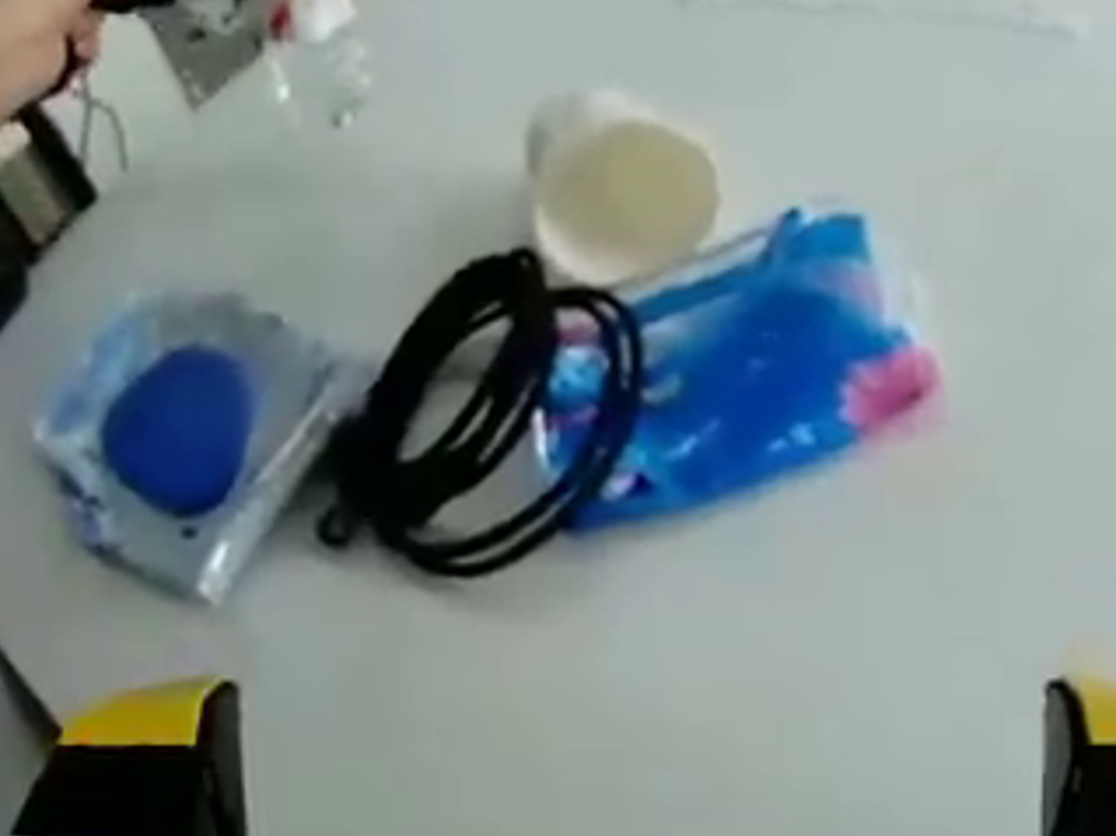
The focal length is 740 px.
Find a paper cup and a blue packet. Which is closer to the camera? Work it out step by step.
Paper cup: at (627, 190), depth ≈ 27.3 cm
Blue packet: at (781, 348), depth ≈ 23.0 cm
Comparison: 23.0 < 27.3
Closer: blue packet
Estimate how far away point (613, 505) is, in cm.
21.7
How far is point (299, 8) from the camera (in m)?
0.338
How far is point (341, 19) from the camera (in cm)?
36.1
